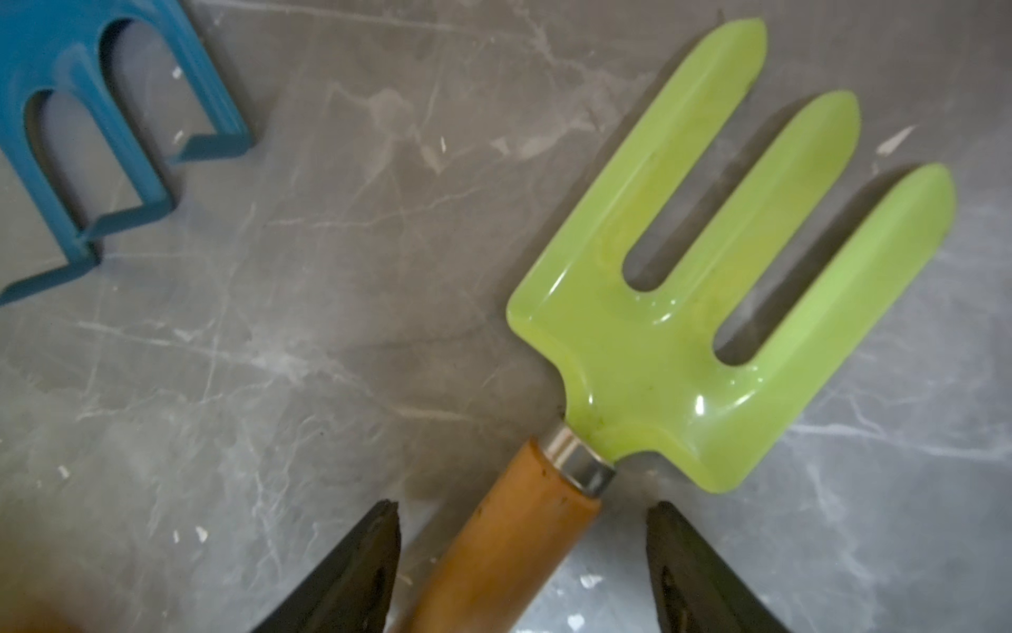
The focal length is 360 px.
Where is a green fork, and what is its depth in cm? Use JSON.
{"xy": [651, 390], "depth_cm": 9.0}
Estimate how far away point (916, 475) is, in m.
0.091
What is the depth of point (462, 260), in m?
0.098
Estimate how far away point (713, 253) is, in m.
0.086
